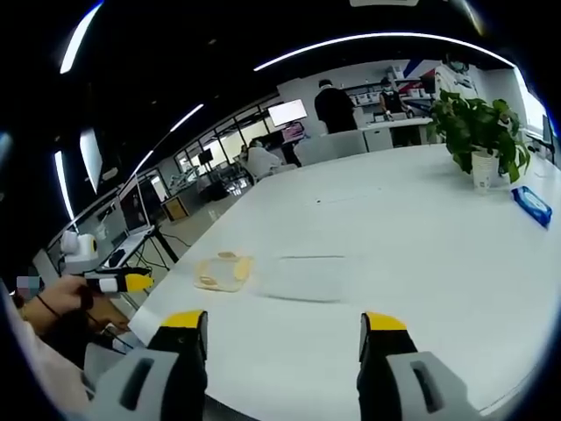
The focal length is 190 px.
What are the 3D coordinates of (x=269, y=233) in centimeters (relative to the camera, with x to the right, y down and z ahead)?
(-3.5, 2.8, 53.8)

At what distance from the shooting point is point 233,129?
4.65m

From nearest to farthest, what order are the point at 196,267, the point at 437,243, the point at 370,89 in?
the point at 437,243, the point at 196,267, the point at 370,89

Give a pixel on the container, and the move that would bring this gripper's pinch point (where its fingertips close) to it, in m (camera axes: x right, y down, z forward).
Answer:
[223,270], offset (-0.160, 0.065, 0.323)

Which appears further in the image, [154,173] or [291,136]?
[154,173]

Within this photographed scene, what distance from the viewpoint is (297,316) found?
0.27 m

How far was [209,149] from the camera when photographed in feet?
12.52

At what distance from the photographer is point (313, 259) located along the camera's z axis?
0.37 meters

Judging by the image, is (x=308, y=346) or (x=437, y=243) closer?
(x=308, y=346)

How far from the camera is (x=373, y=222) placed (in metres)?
0.40

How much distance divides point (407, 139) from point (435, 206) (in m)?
3.14

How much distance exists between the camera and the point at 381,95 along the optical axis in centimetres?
256.1

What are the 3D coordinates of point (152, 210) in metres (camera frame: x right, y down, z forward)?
(-3.980, -0.405, 4.652)

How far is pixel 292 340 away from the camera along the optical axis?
22.9 centimetres

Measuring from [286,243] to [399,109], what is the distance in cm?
388.2

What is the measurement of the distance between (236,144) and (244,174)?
1107mm

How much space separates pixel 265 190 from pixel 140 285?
811mm

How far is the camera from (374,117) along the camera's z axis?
3.44 meters
